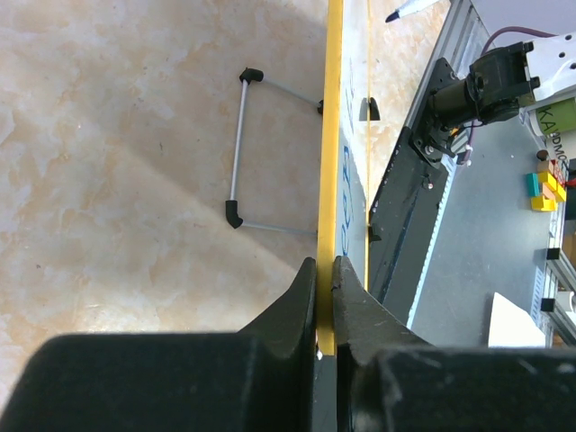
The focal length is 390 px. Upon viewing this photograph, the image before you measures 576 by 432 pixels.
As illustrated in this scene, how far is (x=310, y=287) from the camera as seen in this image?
0.11 m

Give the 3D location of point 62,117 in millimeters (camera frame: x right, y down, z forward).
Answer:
(-156, -69, 286)

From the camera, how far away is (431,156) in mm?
555

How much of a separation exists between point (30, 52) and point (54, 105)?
1.47 inches

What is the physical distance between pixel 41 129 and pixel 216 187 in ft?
0.42

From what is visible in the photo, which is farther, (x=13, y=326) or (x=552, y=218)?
(x=552, y=218)

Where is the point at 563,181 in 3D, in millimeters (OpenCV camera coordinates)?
(677, -85, 886)

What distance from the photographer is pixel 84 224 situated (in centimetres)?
28.4

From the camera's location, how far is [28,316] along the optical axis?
26.0 centimetres

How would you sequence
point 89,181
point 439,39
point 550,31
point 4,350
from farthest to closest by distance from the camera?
point 550,31 → point 439,39 → point 89,181 → point 4,350

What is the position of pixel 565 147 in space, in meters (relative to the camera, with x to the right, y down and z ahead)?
(0.650, -0.162, 0.844)

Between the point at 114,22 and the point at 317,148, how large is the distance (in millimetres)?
215

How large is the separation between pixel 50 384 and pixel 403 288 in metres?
0.48

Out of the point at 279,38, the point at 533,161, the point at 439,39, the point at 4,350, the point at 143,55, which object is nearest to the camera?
the point at 4,350

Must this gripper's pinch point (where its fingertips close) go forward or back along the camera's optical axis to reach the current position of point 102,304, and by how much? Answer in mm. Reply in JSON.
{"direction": "forward", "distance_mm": 136}

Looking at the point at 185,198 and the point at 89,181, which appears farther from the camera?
the point at 185,198

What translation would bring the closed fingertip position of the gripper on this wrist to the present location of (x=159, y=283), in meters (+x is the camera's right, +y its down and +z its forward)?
(-0.112, 0.033, 0.160)

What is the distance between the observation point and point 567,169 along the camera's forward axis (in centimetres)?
93.7

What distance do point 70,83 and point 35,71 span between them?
0.02 meters

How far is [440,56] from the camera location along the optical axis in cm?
62.4

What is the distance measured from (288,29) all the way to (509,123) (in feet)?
1.89

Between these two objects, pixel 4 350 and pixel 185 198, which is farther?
pixel 185 198

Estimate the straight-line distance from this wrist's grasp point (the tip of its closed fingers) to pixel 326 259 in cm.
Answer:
1.5

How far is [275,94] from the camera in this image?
401 millimetres

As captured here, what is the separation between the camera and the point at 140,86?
320 mm

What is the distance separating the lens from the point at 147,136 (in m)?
0.32

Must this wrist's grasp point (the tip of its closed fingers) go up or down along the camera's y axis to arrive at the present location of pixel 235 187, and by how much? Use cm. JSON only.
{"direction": "up", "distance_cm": 4.5}
